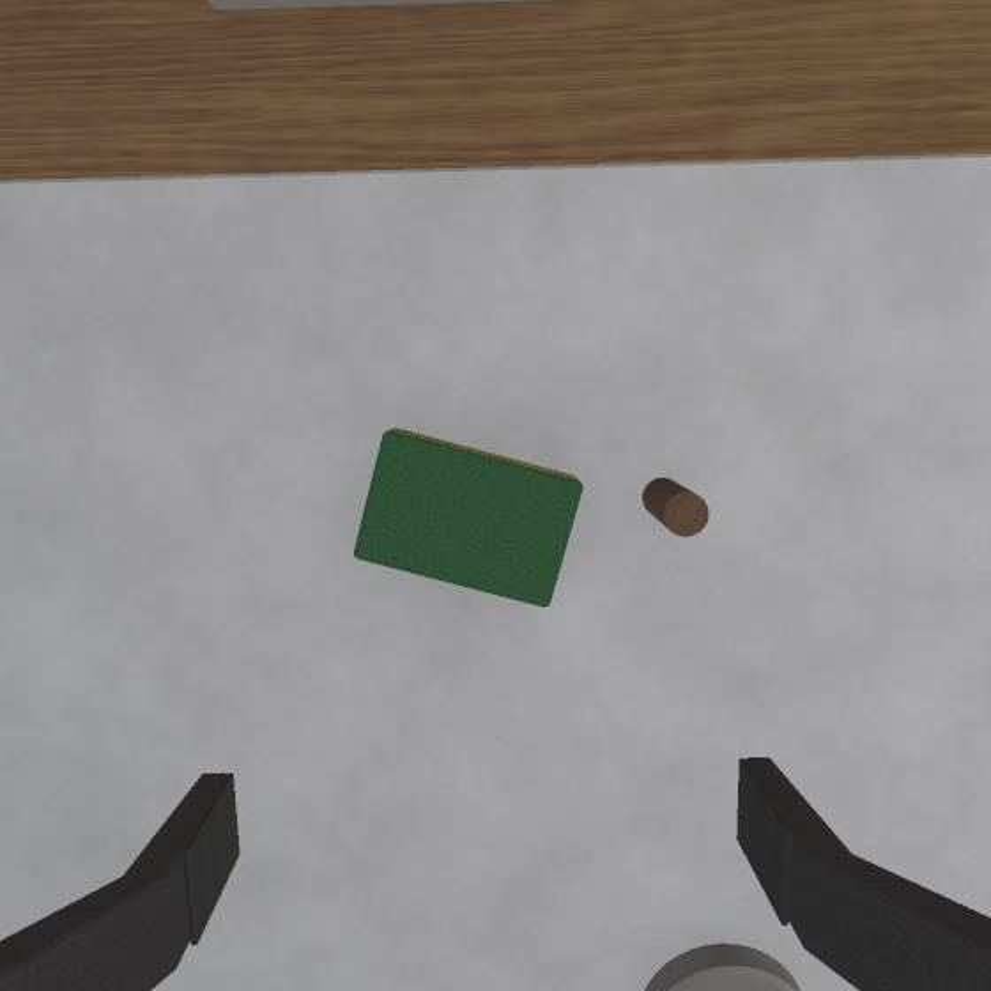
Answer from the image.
forward gripper travel left to the cylinder:
0.220 m.
the cylinder up/down offset (gripper frame):
0.008 m up.
hand lateral shift for the sponge:
0.006 m to the left.
